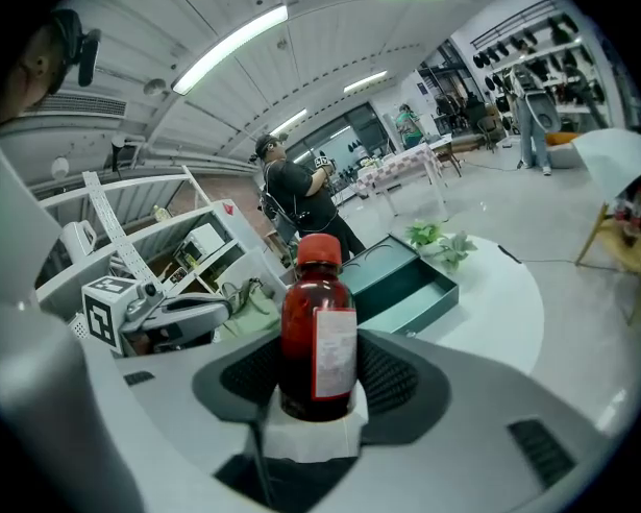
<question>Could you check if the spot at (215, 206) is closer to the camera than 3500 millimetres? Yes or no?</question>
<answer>yes</answer>
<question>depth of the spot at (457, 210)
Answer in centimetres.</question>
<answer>137.8 centimetres</answer>
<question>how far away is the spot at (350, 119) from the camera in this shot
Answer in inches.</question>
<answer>151.2 inches</answer>
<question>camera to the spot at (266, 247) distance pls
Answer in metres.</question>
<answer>2.033 metres</answer>
